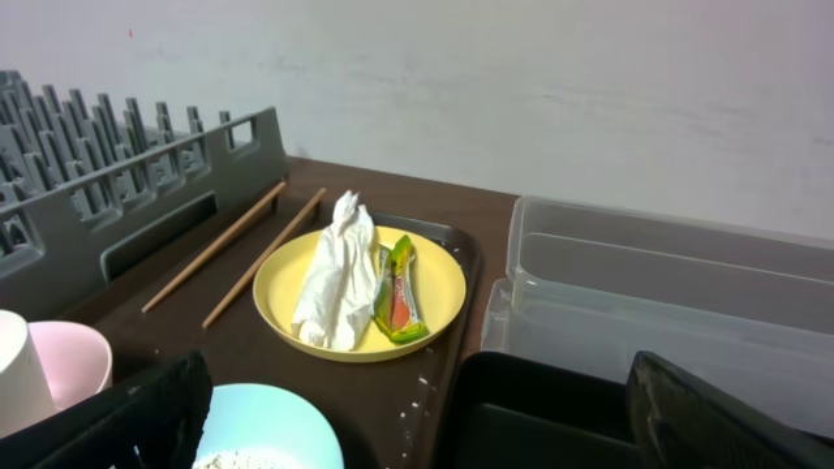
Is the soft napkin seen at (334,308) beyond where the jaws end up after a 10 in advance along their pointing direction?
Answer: no
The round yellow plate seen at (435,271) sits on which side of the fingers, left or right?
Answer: right
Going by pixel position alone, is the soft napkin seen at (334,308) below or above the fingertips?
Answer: above
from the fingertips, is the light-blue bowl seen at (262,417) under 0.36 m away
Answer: yes
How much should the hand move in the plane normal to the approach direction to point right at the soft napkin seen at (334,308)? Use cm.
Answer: left by 6.5, down by 12.5
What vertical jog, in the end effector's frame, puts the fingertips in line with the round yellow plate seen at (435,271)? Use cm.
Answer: down by 13.0
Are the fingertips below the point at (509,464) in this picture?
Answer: no
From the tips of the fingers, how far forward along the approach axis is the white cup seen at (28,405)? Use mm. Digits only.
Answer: 75
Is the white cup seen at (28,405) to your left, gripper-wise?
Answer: yes
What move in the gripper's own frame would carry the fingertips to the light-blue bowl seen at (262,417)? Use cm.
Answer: left by 8.6, down by 12.3, forward by 10.1
